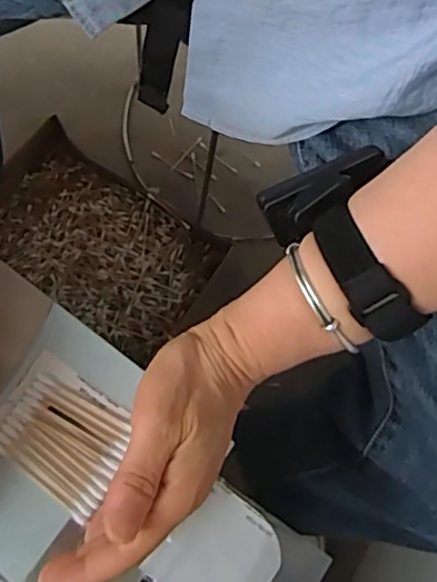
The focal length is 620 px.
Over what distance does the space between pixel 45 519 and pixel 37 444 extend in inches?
1.61

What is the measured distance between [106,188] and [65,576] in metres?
0.606

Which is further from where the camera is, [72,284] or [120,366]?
[72,284]

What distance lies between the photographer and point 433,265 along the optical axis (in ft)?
0.935

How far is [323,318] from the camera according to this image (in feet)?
1.011

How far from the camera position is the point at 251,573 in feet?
1.230

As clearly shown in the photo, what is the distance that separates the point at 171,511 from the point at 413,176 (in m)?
0.192

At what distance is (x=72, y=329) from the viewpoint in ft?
1.263

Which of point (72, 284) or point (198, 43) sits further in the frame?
point (72, 284)

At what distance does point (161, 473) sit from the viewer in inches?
11.87

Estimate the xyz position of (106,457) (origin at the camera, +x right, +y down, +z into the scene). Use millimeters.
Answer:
(-65, 96, 367)

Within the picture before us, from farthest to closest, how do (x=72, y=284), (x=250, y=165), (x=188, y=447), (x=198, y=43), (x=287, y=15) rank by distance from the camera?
(x=250, y=165), (x=72, y=284), (x=198, y=43), (x=287, y=15), (x=188, y=447)

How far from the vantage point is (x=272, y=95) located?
0.393 m

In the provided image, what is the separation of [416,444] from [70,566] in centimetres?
23.6

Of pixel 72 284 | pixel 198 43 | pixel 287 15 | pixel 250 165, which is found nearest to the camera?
pixel 287 15

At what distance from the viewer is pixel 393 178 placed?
305 mm

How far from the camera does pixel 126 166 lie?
88.6 centimetres

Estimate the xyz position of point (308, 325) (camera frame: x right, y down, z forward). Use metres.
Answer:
(0.043, 0.016, 0.310)

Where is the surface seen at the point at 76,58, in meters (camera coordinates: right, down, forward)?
(-0.208, -0.340, 0.875)

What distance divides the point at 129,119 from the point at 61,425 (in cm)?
62.4

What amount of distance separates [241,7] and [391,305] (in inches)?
7.81

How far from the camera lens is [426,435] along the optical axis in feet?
1.384

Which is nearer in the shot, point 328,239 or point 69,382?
point 328,239
